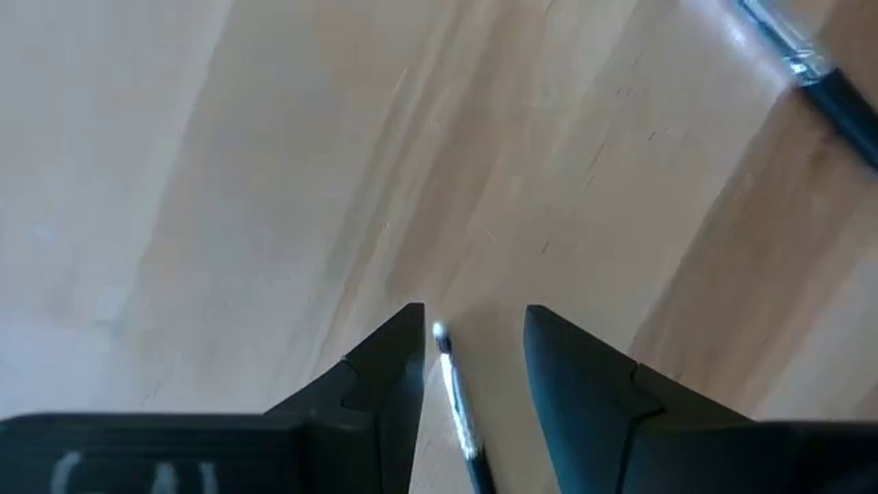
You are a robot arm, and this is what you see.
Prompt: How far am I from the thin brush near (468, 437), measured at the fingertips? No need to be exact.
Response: 0.04 m

